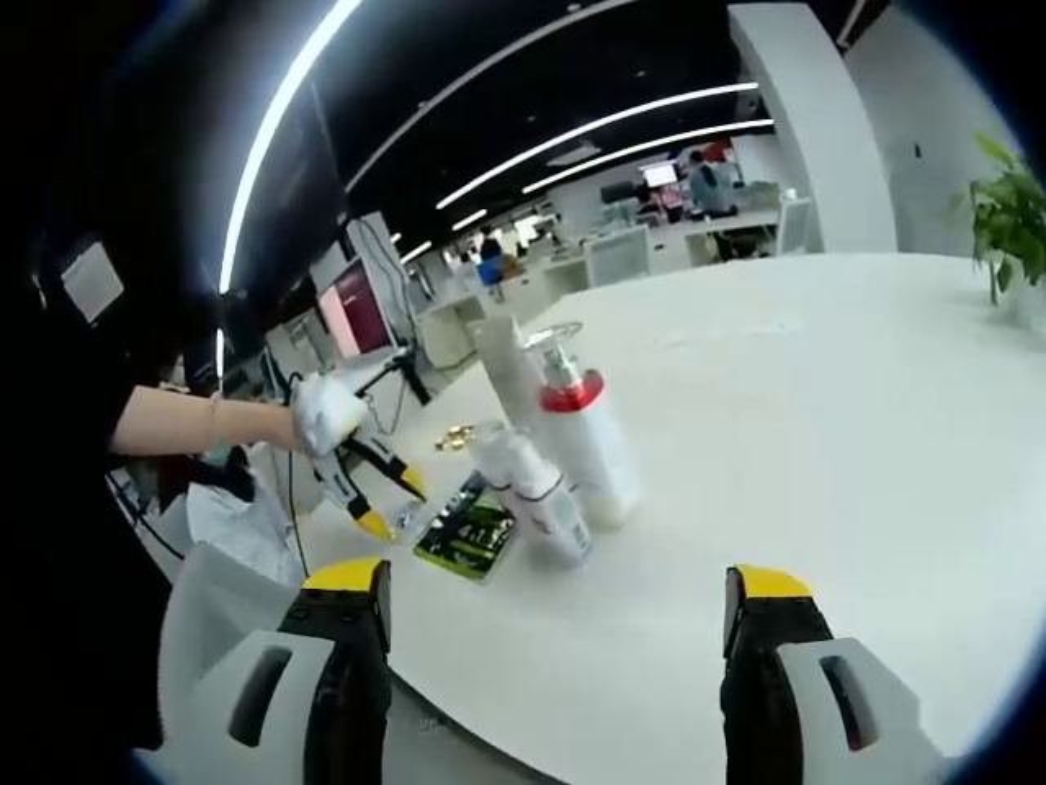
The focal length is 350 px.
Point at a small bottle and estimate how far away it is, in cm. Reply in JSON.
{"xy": [540, 483], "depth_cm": 21.8}
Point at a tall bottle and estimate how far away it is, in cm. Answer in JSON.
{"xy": [582, 437], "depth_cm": 22.9}
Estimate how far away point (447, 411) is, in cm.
66.7
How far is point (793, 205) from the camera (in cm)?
116.0
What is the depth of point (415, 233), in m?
4.715
